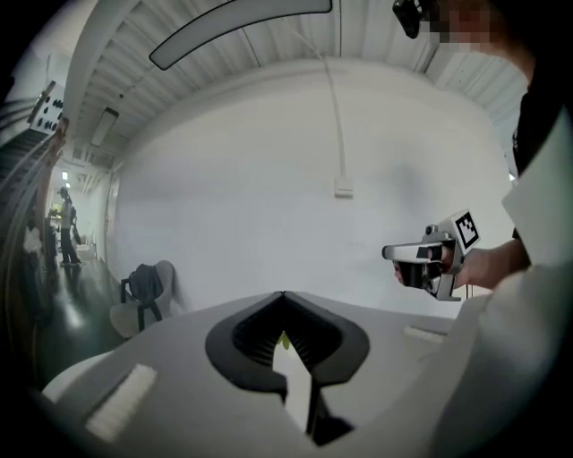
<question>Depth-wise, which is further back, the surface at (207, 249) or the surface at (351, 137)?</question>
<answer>surface at (207, 249)</answer>
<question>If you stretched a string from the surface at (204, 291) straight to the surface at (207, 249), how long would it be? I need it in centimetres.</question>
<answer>30.3</answer>
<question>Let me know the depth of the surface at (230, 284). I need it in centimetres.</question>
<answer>74.8</answer>
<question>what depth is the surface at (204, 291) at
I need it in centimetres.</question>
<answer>79.5</answer>
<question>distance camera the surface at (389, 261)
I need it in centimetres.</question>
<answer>56.0</answer>
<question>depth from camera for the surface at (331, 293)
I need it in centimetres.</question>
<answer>62.0</answer>
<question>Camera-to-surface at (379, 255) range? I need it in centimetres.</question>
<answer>57.5</answer>
